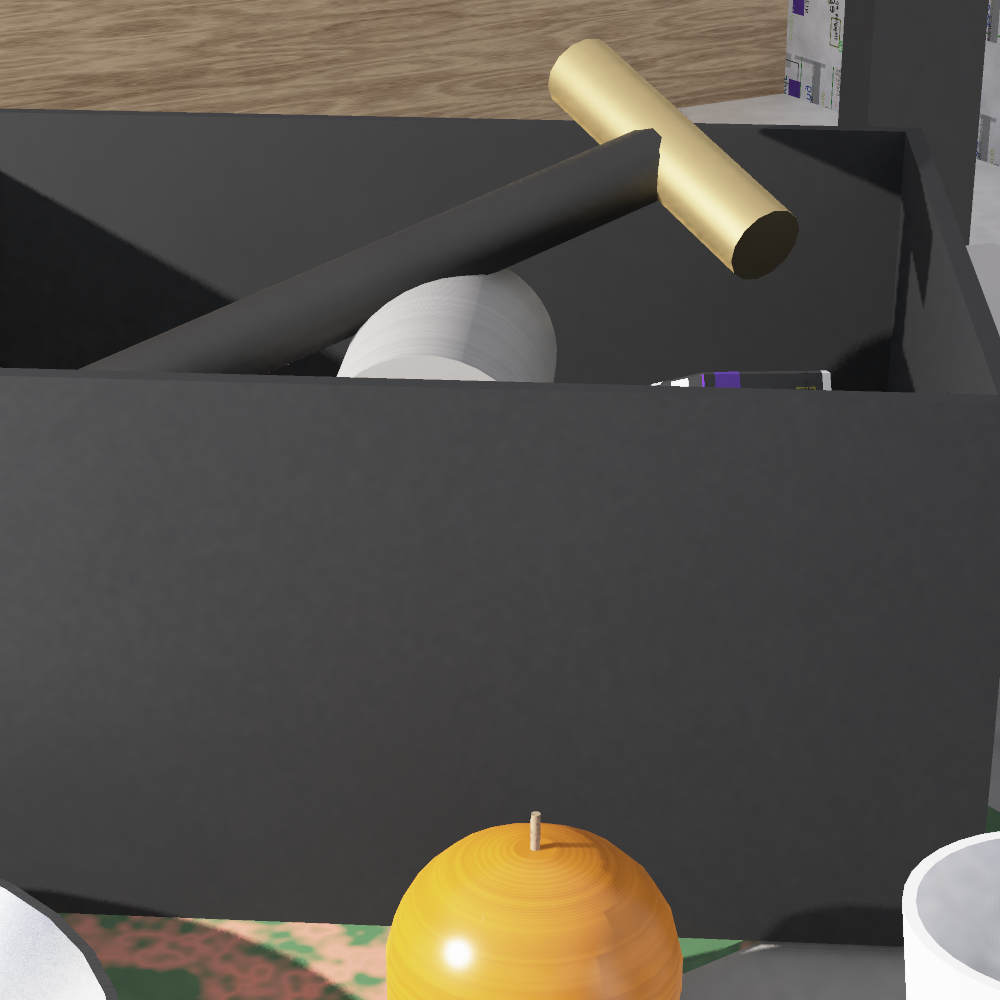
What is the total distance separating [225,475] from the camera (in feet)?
2.237

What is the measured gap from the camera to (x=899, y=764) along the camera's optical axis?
2.306 feet

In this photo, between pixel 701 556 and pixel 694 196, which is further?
pixel 694 196

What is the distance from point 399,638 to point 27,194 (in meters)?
0.344

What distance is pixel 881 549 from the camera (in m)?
0.678

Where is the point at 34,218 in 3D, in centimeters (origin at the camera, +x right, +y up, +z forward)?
(-18.1, 11.0, 96.5)

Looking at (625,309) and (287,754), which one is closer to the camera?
(287,754)

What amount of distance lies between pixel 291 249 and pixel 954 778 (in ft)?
1.240

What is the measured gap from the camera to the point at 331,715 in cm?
70.8

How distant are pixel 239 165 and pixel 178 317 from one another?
67 mm

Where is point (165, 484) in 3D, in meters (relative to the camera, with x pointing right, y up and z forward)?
(-0.092, 0.004, 0.684)

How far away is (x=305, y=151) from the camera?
0.948 meters

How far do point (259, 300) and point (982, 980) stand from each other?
1.141 ft

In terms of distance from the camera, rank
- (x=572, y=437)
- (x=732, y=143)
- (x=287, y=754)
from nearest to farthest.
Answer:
(x=572, y=437) < (x=287, y=754) < (x=732, y=143)

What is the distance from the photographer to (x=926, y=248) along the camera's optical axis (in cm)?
84.8

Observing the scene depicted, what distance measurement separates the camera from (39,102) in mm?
4389

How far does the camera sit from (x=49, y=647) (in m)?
0.706

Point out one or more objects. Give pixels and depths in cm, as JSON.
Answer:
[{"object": "hammer", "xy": [503, 228], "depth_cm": 80.0}]
